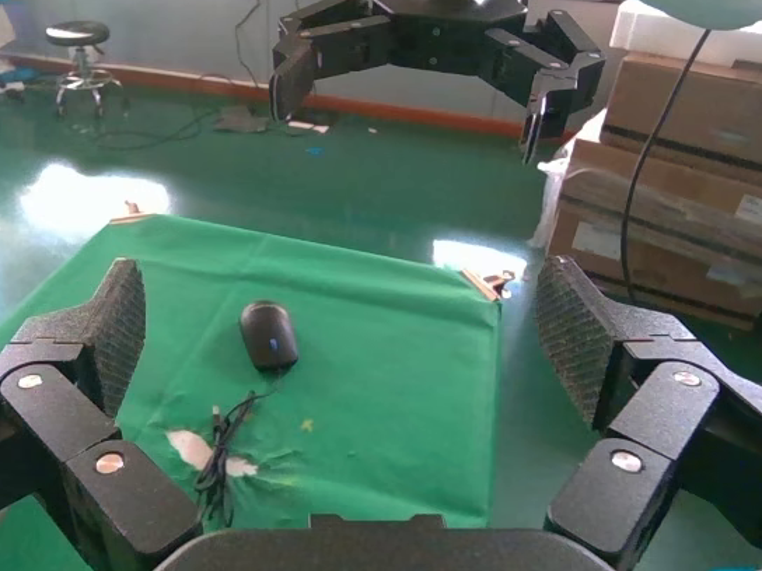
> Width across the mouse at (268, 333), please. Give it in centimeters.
about 6.0 cm
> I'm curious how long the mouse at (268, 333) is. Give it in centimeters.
about 8.9 cm
